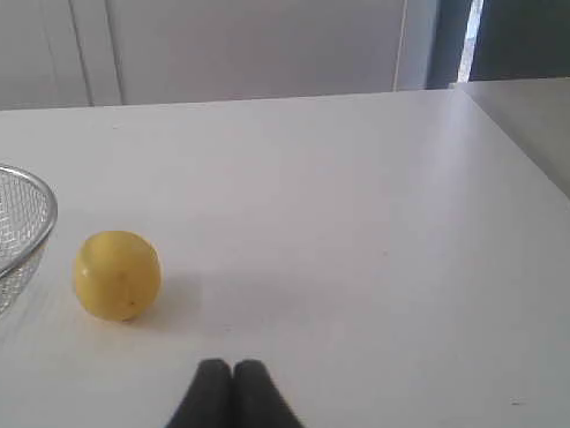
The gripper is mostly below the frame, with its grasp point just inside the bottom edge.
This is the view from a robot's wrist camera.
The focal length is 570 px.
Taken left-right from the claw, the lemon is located 6.2 cm to the left.
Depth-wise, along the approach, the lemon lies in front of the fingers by 21.8 cm.
